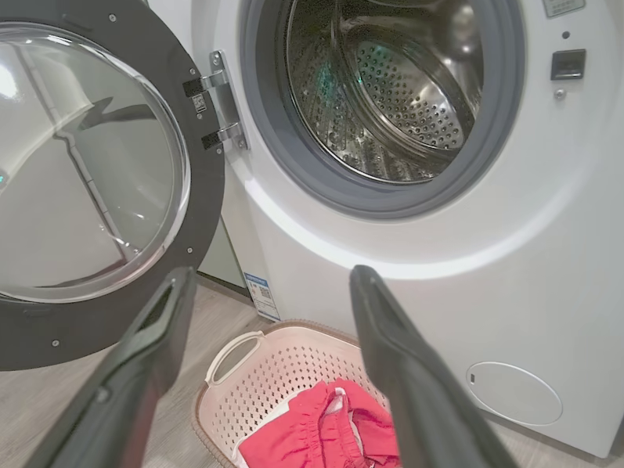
> Estimate the distance between the camera and the basket seen at column 271, row 366.
1) 132.0 cm 2) 63.3 cm
2)
> I'd like the distance from the camera to the bare steel drum seen at column 395, row 75.
1) 67.8 cm 2) 247.2 cm 3) 129.4 cm
1)
> From the camera's point of view, is the spot at column 239, row 86 or the spot at column 420, row 66 farther away?
1) the spot at column 239, row 86 2) the spot at column 420, row 66
2)
> If I'm looking through this camera, how far away is the spot at column 443, row 239?
1) 83.5 cm 2) 48.2 cm 3) 27.8 cm
2)
> If you measured from the camera, how much farther would the spot at column 232, row 427 be than the spot at column 161, row 238?
1) 8.1 cm 2) 4.8 cm
1)
> Camera-to-spot at column 614, row 431 range?
1) 28.2 cm 2) 46.0 cm 3) 17.3 cm
2)
> How far does the camera sit from the spot at column 223, row 440?
1) 54.5 cm 2) 106.1 cm
1)
